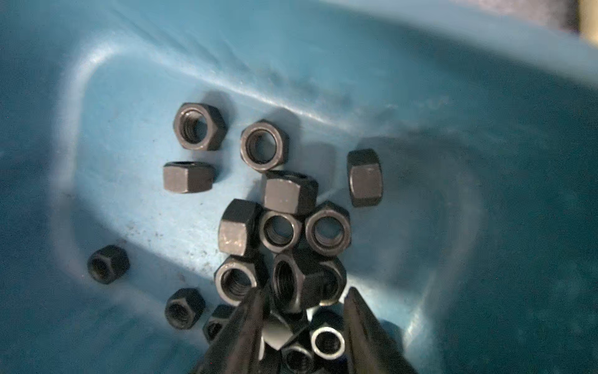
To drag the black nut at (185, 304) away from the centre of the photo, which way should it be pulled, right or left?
Left.
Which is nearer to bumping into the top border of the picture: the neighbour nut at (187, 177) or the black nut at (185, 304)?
The neighbour nut.
